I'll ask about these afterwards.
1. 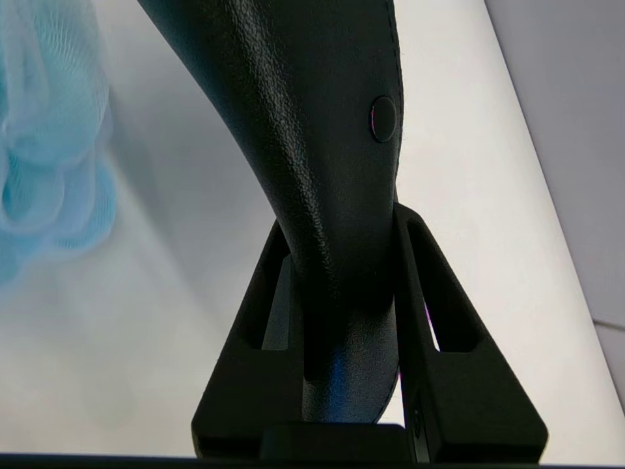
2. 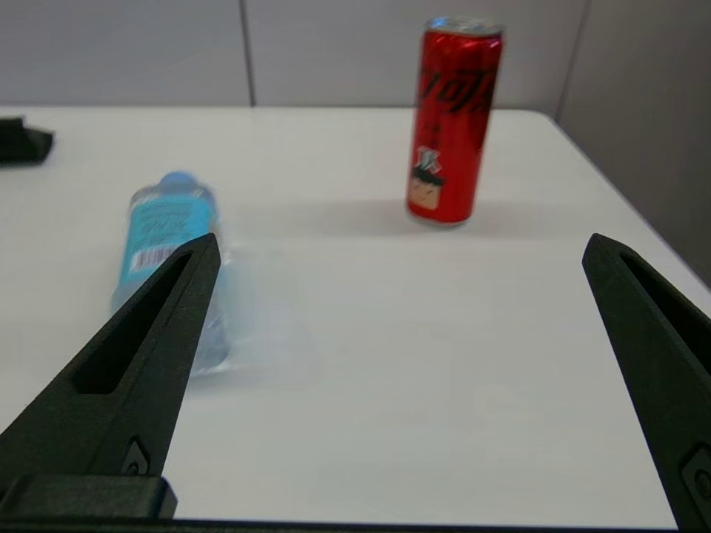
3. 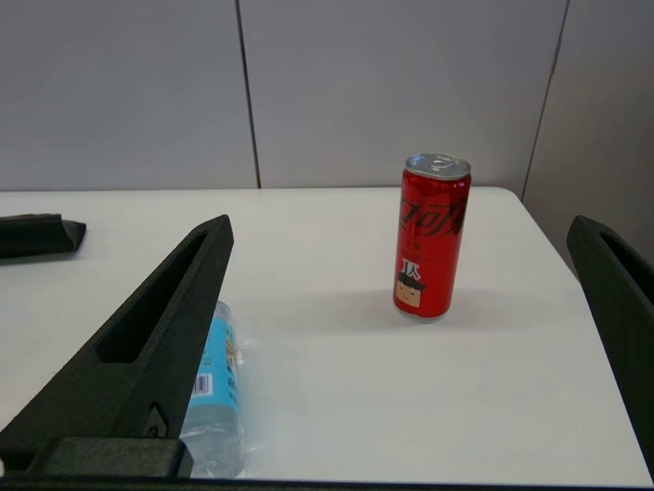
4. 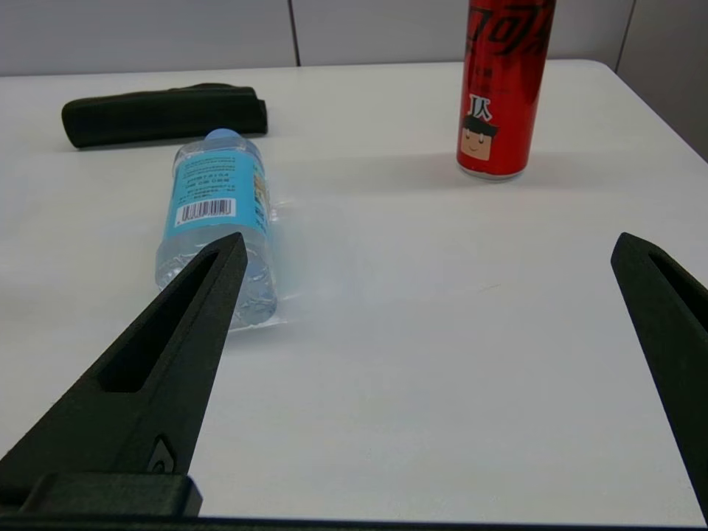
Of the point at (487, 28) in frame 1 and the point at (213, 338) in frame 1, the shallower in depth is the point at (213, 338) in frame 1.
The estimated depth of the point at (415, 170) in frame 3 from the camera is 360 mm.
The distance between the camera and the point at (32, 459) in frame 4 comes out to 64 mm.
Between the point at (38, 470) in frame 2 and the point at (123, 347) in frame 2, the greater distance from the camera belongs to the point at (123, 347) in frame 2.
